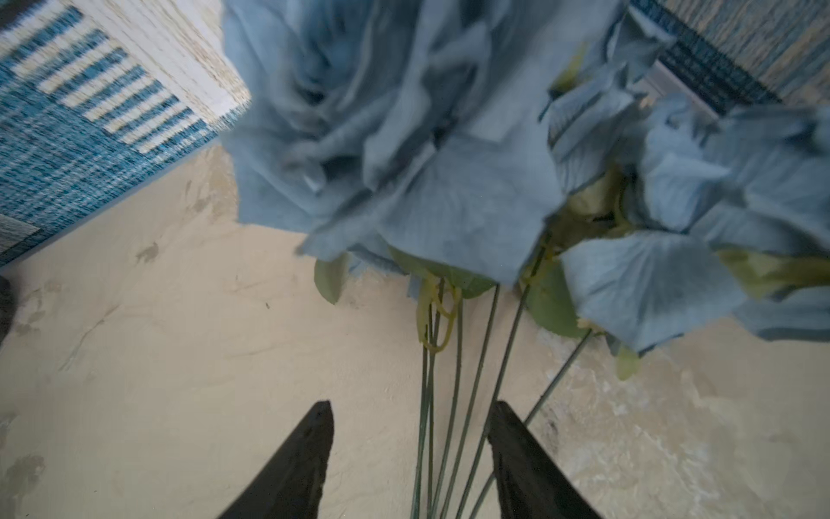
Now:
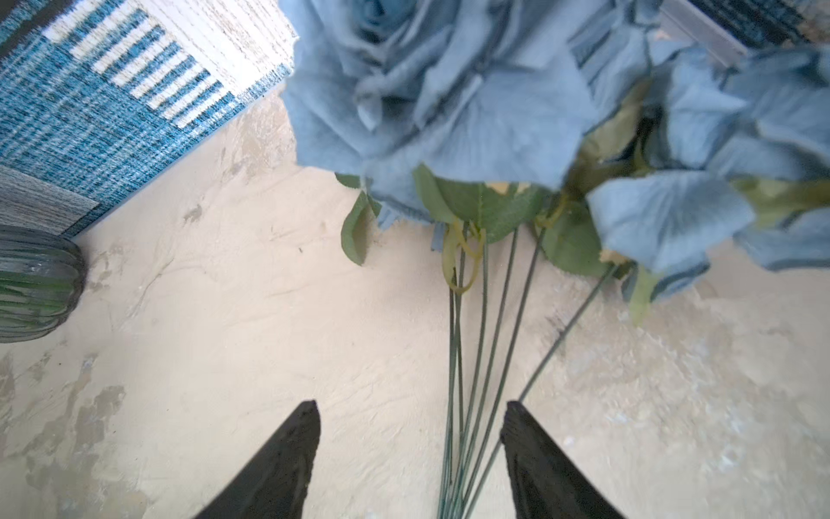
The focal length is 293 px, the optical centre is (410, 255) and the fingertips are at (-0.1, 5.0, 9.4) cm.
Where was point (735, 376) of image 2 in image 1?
[738, 488]
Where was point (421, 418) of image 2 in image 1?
[395, 516]
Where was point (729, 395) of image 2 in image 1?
[733, 510]
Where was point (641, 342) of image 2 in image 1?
[638, 442]
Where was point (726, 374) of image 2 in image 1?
[729, 485]
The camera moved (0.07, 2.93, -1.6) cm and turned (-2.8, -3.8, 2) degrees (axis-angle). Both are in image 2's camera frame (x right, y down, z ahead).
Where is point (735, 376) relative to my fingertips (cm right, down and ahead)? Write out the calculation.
In image 1: (738, 488)
Lens distortion: small
Corrected for the turn = (738, 488) rotated by (2.8, 3.8, -2) degrees = (780, 471)
Shift in y = 471 - 376 = 95 px
Pixels from centre = 471 - 255 = 216 px
Depth = (focal length * move down - pixels from centre * move ahead) / shift = (293 * 2.93 - 216 * (-1.6)) / 95 = (858.49 - (-345.6)) / 95 = 1204.09 / 95 = 12.7 cm
Right of the camera ≈ 14.1 cm
Down from the camera ≈ 4.9 cm
From the fingertips = (right, down, depth) - fingertips = (14.1, 4.9, 12.7) - (-0.1, 5.0, 9.4) = (14.2, -0.1, 3.3) cm
Would the fingertips close on that exact spot? no
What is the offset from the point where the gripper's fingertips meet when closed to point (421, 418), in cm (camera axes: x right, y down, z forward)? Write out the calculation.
In image 1: (395, 516)
Lens distortion: small
Corrected for the turn = (395, 516) rotated by (2.8, 3.8, -2) degrees = (423, 491)
Shift in y = 491 - 418 = 73 px
Pixels from centre = 491 - 255 = 236 px
Depth = (focal length * move down - pixels from centre * move ahead) / shift = (293 * 2.93 - 236 * (-1.6)) / 73 = (858.49 - (-377.6)) / 73 = 1236.09 / 73 = 16.9 cm
Right of the camera ≈ 0.6 cm
Down from the camera ≈ 8.7 cm
From the fingertips = (right, down, depth) - fingertips = (0.6, 8.7, 16.9) - (-0.1, 5.0, 9.4) = (0.7, 3.7, 7.5) cm
Would the fingertips close on that exact spot? no
